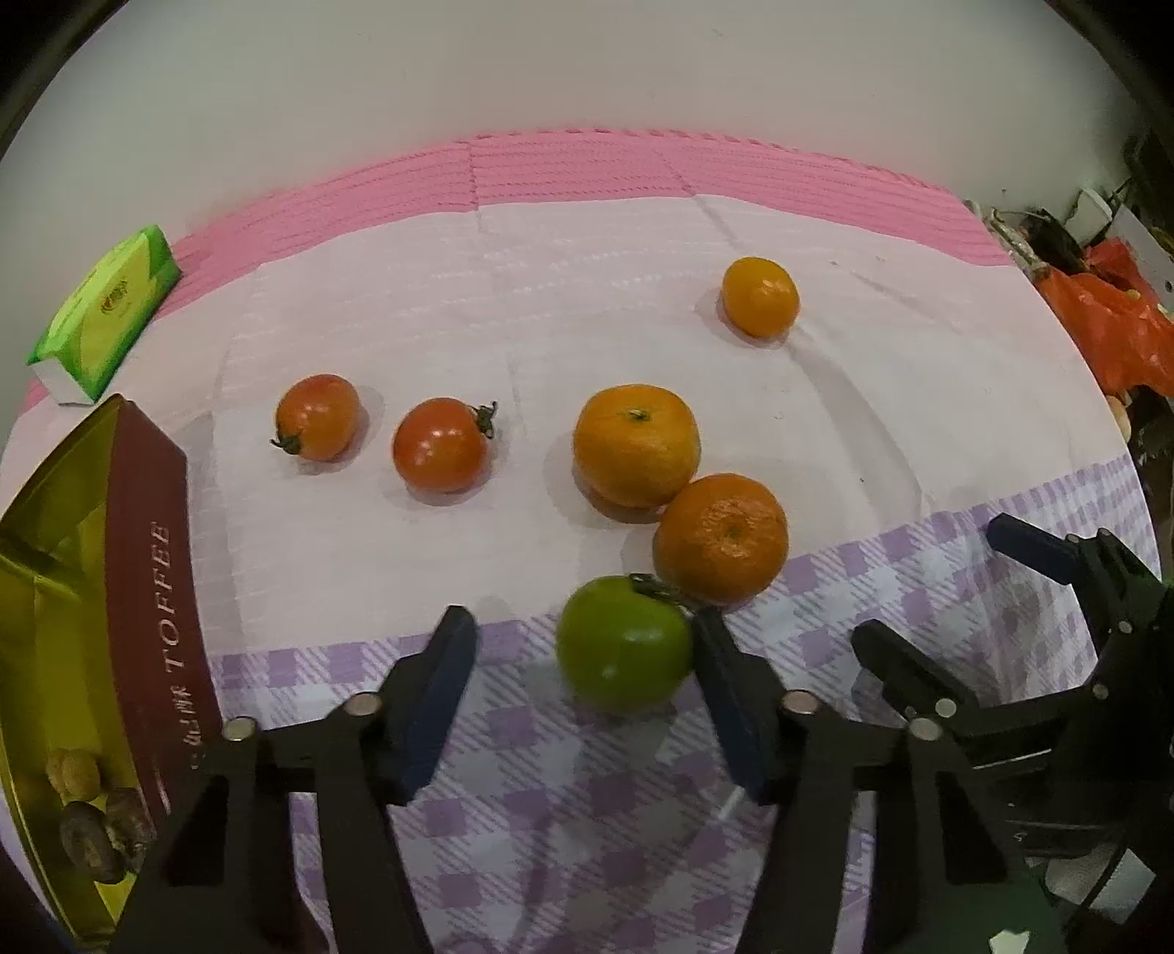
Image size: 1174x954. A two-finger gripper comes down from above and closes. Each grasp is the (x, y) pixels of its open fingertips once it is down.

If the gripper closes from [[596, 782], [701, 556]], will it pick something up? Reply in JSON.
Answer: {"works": false, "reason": "blocked"}

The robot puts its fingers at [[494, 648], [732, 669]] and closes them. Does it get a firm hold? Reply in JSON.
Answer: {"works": true}

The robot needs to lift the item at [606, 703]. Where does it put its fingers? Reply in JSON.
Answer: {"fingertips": [[546, 577], [690, 723]]}

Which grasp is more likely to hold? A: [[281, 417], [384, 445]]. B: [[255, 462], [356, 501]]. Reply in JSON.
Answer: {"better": "A", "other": "slips"}

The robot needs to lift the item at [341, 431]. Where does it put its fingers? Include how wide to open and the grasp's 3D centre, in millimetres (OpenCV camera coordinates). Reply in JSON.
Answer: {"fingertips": [[269, 481], [384, 385]], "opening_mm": 59, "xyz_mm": [-99, -26, 151]}

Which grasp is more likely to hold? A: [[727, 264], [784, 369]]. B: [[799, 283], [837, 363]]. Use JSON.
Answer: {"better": "A", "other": "misses"}

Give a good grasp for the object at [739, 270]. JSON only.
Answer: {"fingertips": [[686, 292], [817, 323]]}

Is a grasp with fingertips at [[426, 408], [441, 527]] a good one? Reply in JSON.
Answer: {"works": true}

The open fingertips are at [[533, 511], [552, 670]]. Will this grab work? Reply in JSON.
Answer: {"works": false, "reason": "misses"}

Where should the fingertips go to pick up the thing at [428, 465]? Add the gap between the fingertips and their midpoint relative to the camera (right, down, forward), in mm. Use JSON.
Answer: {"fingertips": [[386, 468], [520, 443]], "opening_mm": 48, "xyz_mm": [-45, -15, 149]}

